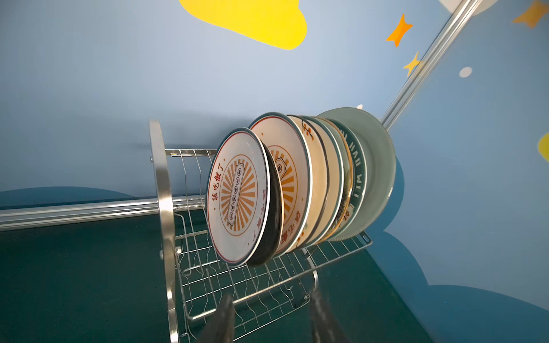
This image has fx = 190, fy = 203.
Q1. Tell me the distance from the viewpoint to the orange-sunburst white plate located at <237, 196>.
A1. 28.0 cm

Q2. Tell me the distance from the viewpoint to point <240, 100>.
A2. 45.8 cm

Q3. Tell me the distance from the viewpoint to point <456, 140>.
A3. 57.0 cm

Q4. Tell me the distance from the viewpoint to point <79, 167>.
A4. 41.9 cm

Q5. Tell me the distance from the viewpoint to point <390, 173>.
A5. 26.6 cm

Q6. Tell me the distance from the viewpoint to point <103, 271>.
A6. 44.1 cm

